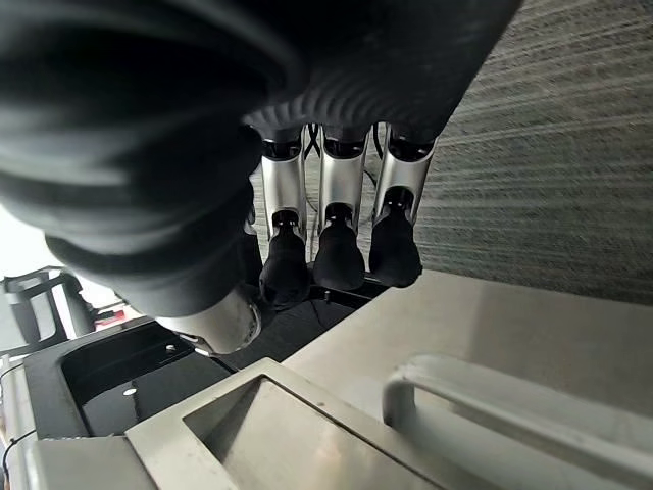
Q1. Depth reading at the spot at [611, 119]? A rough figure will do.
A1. around 45 cm

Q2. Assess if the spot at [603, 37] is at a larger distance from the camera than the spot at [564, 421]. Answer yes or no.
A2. yes

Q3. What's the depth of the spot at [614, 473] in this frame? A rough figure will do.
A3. around 13 cm

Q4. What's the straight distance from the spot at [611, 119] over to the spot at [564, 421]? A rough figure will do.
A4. around 55 cm

